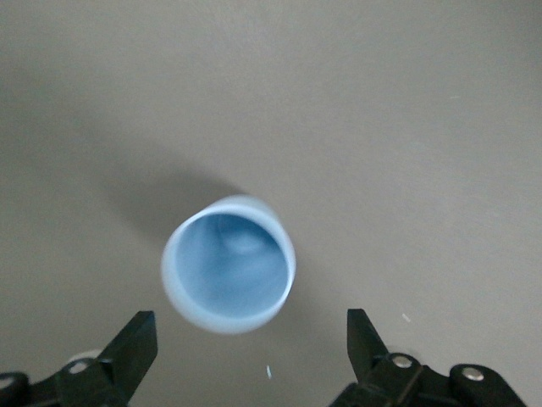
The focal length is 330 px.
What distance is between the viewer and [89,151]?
0.280 meters

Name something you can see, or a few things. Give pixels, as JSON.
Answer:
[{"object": "cup", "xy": [229, 264]}]

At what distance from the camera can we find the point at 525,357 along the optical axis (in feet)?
1.099

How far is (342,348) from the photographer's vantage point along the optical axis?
32.5 centimetres

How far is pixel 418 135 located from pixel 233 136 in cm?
16.2

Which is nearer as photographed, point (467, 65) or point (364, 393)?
point (364, 393)

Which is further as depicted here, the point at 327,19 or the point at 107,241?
the point at 107,241

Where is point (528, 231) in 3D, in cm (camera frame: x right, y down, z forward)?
(24.1, 2.3, 30.8)

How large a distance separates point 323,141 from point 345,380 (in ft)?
0.788

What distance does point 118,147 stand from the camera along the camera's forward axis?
0.921 feet

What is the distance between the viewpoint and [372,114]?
0.282 meters

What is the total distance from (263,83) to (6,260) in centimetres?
28.0

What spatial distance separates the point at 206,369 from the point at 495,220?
1.026ft

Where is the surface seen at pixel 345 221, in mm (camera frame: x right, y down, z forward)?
(65, 13, 299)

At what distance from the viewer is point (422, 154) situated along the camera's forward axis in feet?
0.953

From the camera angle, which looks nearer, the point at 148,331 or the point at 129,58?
the point at 148,331

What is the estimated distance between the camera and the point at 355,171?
0.291 metres

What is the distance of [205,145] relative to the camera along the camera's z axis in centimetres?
28.3
